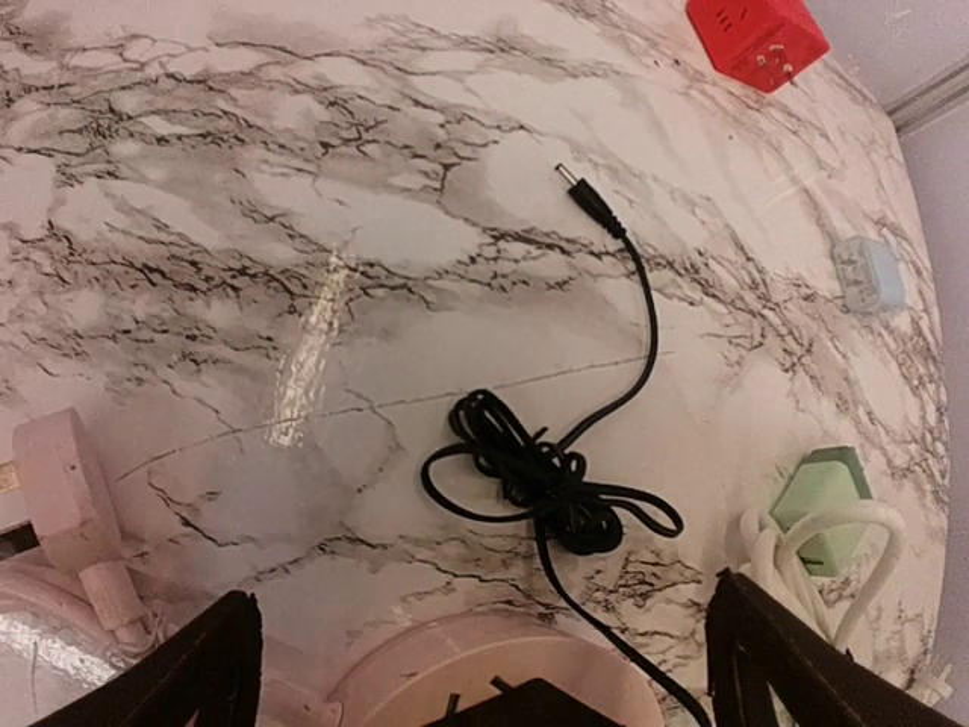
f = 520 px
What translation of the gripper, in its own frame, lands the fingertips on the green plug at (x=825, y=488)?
Right by 143 mm, down by 36 mm, forward by 72 mm

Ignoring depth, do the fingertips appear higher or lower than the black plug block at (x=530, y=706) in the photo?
Higher

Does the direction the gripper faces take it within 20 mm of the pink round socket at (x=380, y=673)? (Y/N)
N

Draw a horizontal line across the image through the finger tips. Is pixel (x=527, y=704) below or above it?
Below

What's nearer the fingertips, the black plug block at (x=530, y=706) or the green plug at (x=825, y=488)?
The black plug block

